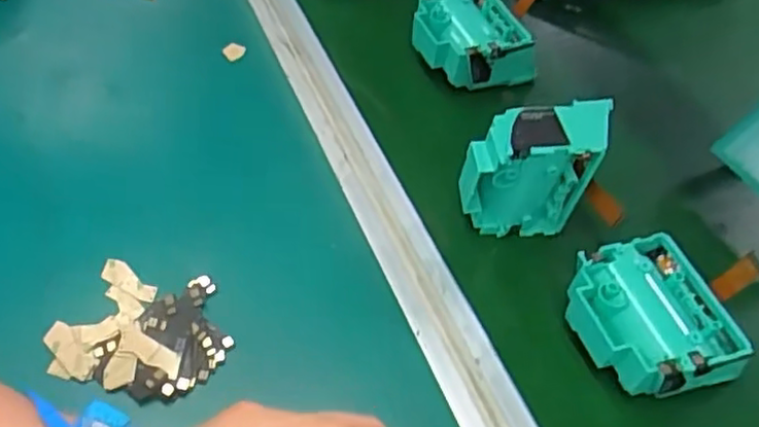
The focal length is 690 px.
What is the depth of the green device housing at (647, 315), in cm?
36.0
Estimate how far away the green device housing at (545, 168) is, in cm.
40.1
